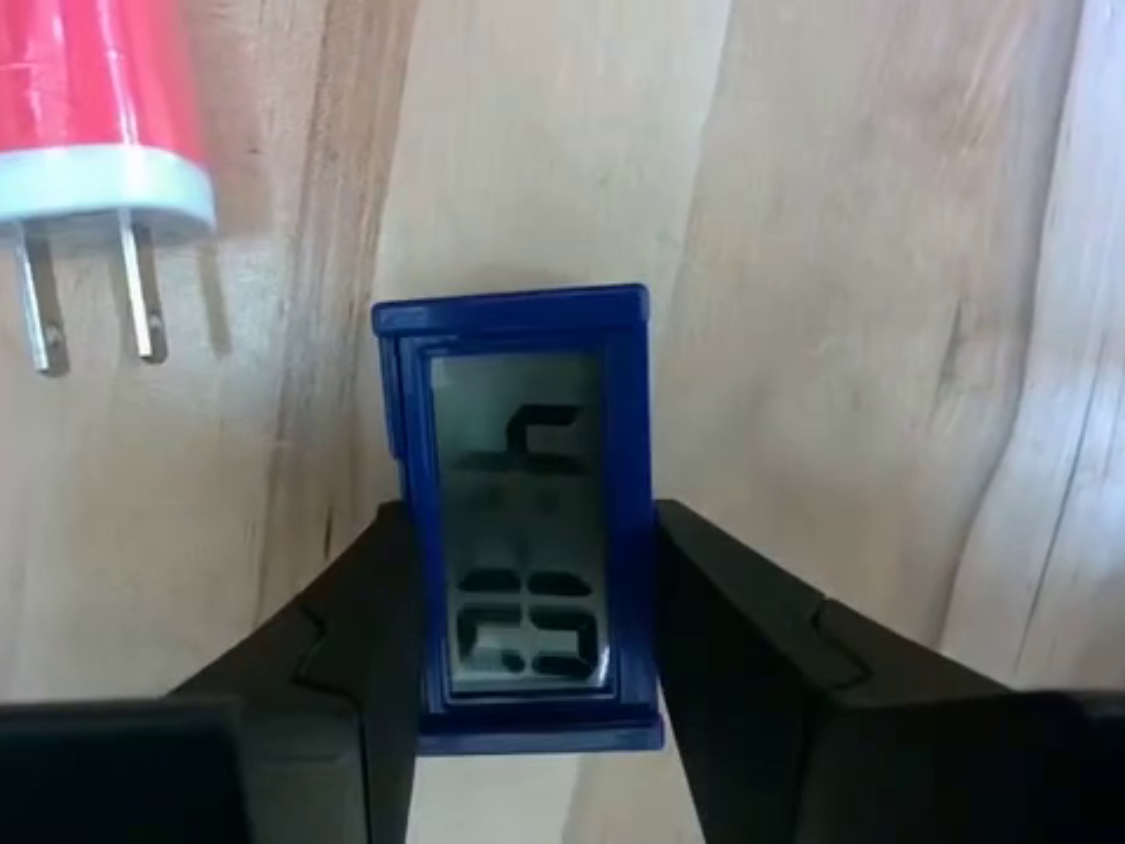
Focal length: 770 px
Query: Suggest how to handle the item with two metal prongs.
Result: Hold its body, avoiding the prongs
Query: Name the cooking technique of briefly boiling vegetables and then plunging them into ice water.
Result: Blanching
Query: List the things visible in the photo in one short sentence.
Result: A pink and white plug and a blue-framed digital display held by black gripper fingers are on a wooden surface.
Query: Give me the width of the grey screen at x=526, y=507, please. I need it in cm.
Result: Roughly 2.2cm.
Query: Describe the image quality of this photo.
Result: Slightly soft and blurry
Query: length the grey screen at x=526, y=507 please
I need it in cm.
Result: Roughly 4.7cm.
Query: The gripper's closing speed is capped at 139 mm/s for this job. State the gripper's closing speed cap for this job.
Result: 139 mm/s
